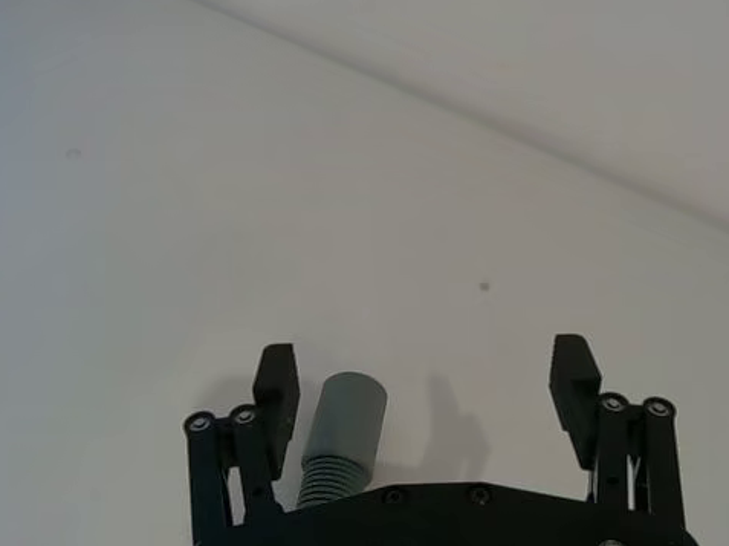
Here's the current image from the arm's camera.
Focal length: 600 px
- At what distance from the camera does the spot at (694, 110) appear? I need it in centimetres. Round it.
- 36 centimetres
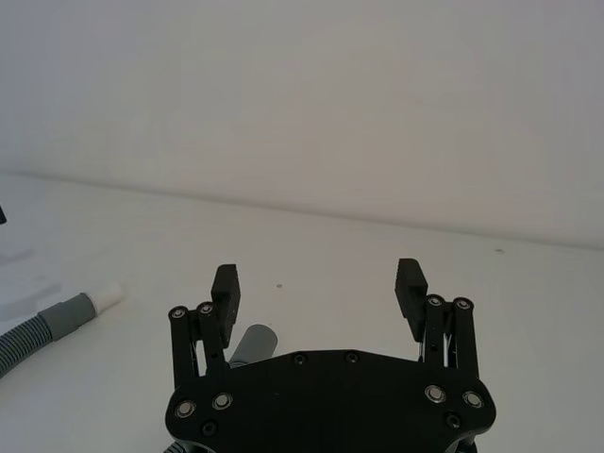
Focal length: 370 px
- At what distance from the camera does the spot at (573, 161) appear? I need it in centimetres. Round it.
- 41 centimetres
